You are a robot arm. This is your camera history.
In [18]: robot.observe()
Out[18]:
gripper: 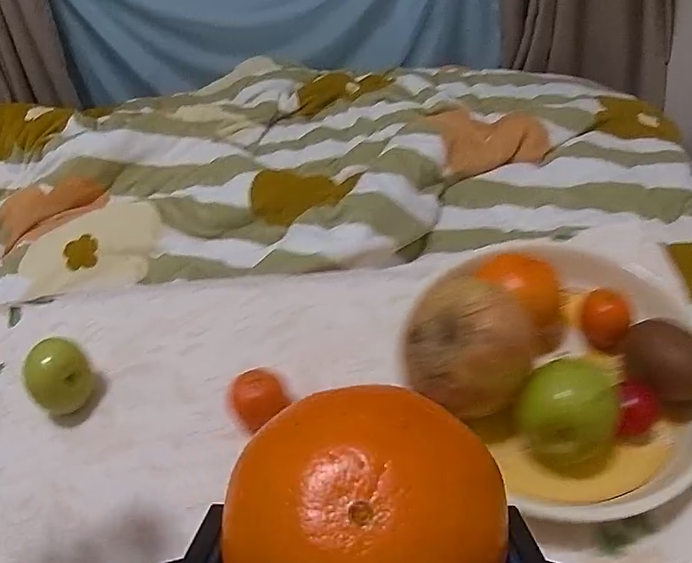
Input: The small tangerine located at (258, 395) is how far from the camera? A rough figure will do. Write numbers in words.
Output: Twenty-nine centimetres
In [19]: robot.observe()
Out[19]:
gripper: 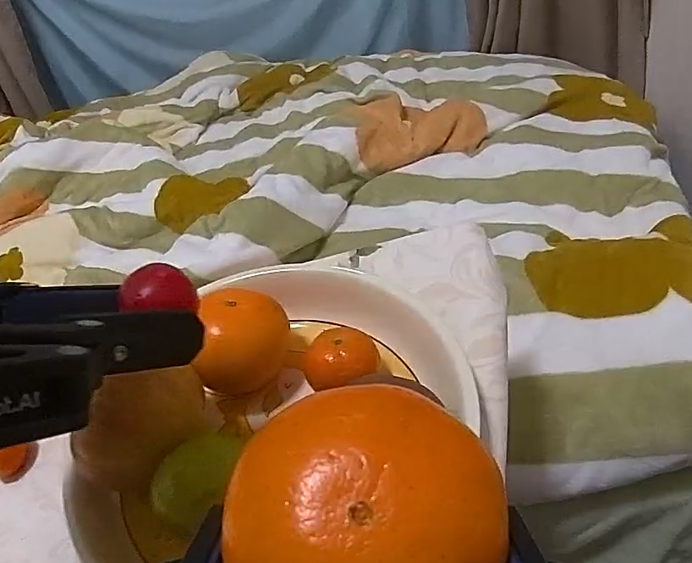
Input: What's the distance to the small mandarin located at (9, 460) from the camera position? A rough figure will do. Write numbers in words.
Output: Twenty-five centimetres
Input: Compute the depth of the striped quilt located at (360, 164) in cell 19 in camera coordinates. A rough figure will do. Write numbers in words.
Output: Seventy-seven centimetres
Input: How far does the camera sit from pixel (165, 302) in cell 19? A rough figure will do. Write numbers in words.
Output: Seventeen centimetres
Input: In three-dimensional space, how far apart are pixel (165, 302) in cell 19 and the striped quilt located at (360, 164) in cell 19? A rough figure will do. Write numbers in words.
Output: Sixty-three centimetres
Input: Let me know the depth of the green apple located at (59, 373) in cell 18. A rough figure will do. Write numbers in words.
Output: Thirty-one centimetres
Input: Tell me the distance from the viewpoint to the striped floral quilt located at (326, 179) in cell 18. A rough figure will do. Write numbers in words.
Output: Eighty-four centimetres
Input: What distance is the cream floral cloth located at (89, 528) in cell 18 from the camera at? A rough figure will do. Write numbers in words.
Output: Twenty-six centimetres
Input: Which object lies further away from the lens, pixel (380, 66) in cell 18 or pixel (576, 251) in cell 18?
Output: Pixel (380, 66) in cell 18
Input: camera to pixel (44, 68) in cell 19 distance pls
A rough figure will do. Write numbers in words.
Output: One hundred forty-four centimetres
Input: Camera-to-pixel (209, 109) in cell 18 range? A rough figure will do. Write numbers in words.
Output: One hundred nine centimetres
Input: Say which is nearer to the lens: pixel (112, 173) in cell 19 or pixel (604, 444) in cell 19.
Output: Pixel (604, 444) in cell 19
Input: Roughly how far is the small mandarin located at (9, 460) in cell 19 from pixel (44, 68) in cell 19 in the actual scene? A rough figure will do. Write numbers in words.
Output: One hundred sixty-six centimetres
